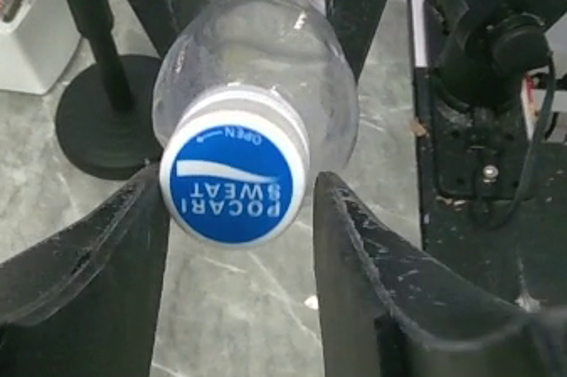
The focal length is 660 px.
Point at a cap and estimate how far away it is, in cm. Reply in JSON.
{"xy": [234, 157], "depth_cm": 12.6}
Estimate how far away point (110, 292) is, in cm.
9.9
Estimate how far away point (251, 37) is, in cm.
17.5
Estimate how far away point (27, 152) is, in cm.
49.8
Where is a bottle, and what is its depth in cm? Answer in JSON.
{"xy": [254, 110], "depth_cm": 12.8}
